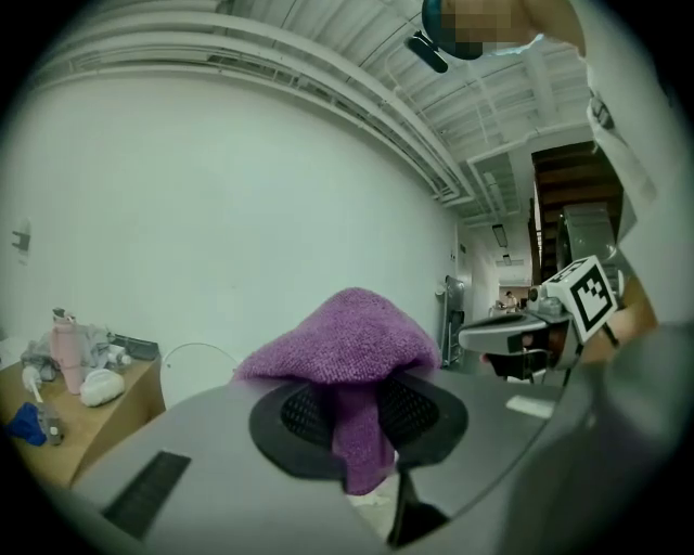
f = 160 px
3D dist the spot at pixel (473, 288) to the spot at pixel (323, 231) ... 330.0 centimetres
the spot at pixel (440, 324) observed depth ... 199.2 centimetres
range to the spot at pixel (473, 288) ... 286.8 centimetres
